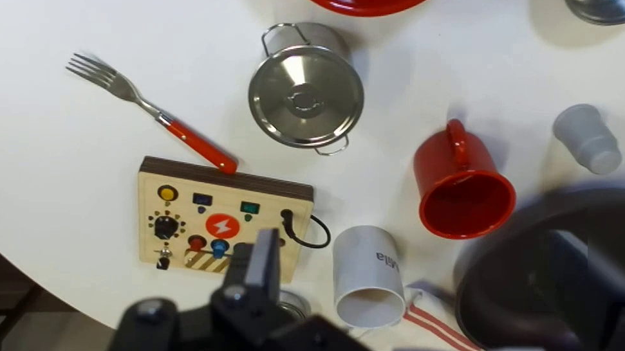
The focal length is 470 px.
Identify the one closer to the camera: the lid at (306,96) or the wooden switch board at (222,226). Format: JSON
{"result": "lid"}

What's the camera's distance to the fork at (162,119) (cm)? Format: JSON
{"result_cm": 49.6}

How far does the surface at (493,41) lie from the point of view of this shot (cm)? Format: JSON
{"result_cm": 44.5}

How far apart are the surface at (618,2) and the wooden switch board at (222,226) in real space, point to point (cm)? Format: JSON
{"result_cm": 44.3}

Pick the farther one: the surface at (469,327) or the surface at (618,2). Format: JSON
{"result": "surface at (469,327)"}

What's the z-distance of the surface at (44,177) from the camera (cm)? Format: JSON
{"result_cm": 55.3}

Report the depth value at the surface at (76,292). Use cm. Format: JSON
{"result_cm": 68.8}

